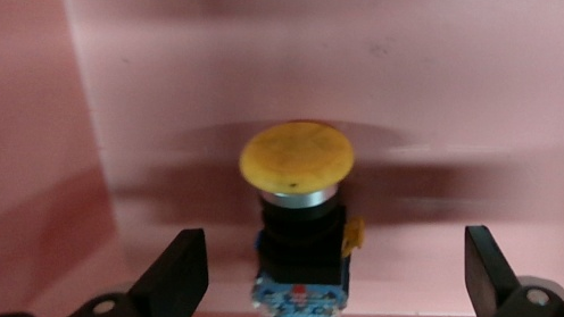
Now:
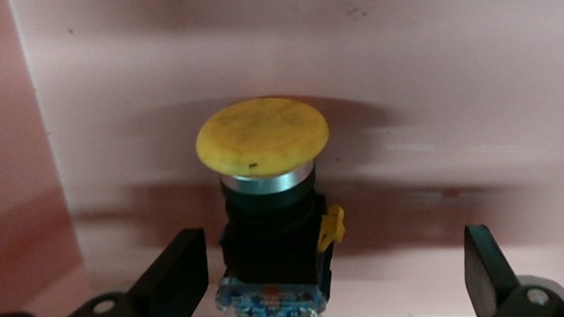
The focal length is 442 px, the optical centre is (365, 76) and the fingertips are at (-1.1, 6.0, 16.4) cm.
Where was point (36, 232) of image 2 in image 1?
[78, 206]
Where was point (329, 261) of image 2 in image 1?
[348, 264]
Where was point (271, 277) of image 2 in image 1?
[300, 278]
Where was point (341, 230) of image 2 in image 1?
[362, 238]
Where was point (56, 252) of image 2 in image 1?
[95, 225]
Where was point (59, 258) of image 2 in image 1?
[98, 230]
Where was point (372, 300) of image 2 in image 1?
[384, 298]
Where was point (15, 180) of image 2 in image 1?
[64, 156]
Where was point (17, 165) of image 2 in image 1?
[66, 143]
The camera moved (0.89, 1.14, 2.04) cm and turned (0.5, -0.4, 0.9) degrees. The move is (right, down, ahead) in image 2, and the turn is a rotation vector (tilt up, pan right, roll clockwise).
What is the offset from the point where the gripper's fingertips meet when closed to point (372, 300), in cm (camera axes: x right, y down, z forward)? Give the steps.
Same point in image 1: (384, 298)
Lens distortion: small
Without the rotation = (384, 298) rotated by (-0.5, 0.4, -0.9) degrees = (391, 303)
Disparity in x = 391 − 372 = 19 px
Pixels from centre = 391 − 365 = 26 px
Depth = (focal length × move right − pixels from centre × move ahead) / disparity = (442 × 0.89 − 26 × 2.04) / 19 = (393.38 − 53.04) / 19 = 340.34 / 19 = 17.9 cm
Right of the camera = (x − centre x) × depth / focal length = (372 − 365) × 17.9 / 442 = 0.3 cm
Down from the camera = (y − centre y) × depth / focal length = (300 − 76) × 17.9 / 442 = 9.1 cm
Offset = (right, down, depth) − fingertips = (0.3, 9.1, 17.9) − (-1.1, 6.0, 16.4) = (1.4, 3.1, 1.5) cm
Between the fingers? no
